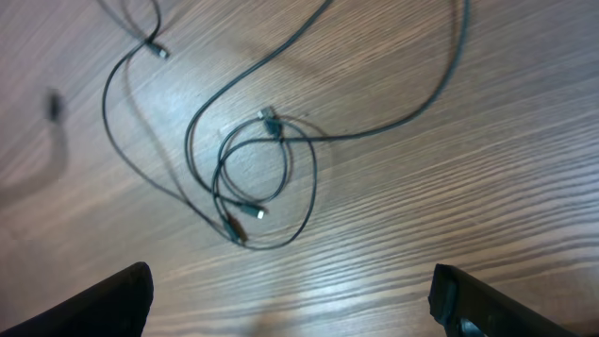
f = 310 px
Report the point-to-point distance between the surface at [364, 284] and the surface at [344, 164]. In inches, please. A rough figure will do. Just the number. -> 6
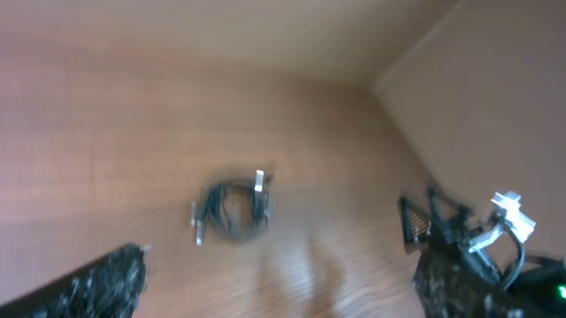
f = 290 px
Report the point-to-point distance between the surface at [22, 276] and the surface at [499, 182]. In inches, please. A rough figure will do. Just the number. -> 40
